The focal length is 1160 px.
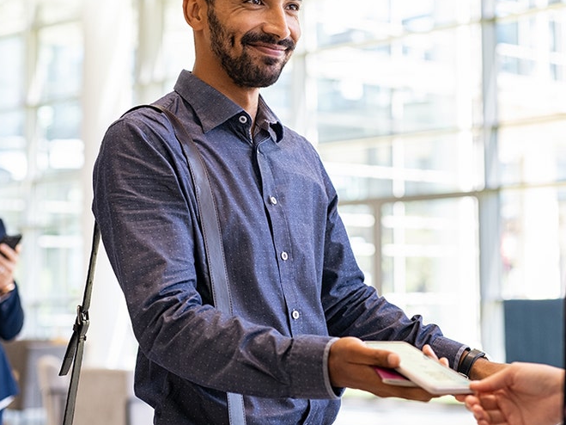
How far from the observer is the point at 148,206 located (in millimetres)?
1959

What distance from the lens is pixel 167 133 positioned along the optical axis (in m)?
2.06

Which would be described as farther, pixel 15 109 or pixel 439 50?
pixel 15 109

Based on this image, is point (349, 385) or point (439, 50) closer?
point (349, 385)

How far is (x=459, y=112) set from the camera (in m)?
12.5

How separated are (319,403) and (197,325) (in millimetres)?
437

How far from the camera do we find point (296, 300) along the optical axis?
214 centimetres

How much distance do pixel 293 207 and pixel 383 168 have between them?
11116mm

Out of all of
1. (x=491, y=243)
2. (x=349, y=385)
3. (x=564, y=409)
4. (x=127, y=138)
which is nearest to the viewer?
(x=564, y=409)

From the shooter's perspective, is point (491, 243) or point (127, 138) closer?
point (127, 138)

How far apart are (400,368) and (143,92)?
1430 centimetres

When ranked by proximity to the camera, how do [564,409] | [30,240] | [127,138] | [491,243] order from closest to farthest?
1. [564,409]
2. [127,138]
3. [491,243]
4. [30,240]

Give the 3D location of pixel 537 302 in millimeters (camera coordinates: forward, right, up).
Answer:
(8995, 1941, -686)

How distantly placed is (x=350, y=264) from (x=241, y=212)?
0.41m

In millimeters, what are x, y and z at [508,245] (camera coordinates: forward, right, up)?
(12044, 2304, -339)

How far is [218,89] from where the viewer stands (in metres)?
2.24

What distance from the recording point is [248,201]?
212cm

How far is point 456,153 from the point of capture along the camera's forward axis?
12477 millimetres

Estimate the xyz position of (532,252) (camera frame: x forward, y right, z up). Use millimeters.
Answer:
(11970, 2541, -406)

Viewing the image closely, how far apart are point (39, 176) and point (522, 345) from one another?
9.98m

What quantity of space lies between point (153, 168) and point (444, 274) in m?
11.2

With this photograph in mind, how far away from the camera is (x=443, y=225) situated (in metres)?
12.8

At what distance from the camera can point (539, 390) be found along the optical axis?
5.64 ft
